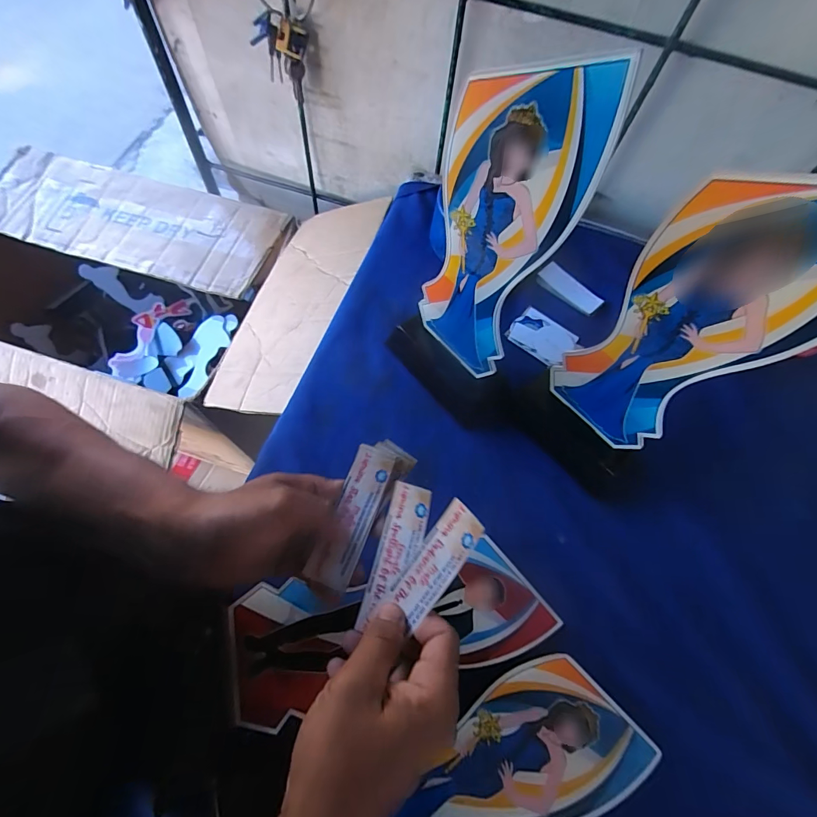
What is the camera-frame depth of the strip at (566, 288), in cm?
50.9
